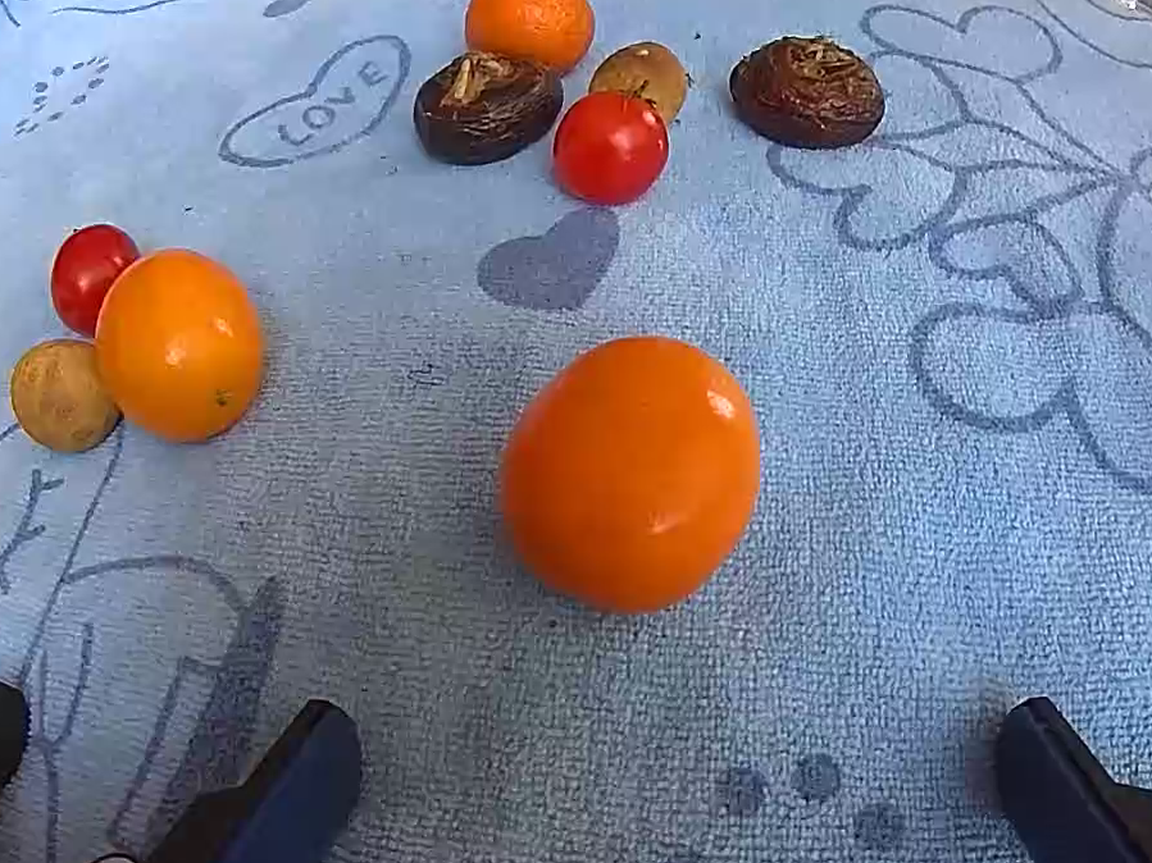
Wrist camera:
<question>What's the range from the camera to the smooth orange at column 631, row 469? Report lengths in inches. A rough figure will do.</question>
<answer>4 inches</answer>
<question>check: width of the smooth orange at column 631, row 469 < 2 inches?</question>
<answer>Yes</answer>
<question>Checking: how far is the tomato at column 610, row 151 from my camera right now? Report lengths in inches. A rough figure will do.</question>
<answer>7 inches</answer>
